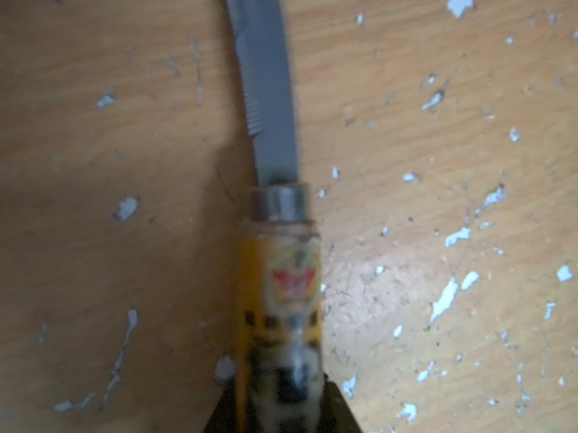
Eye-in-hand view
### How far would my fingertips travel in a straight line to get to the small sickle located at (276, 276)?
About 1.8 in.

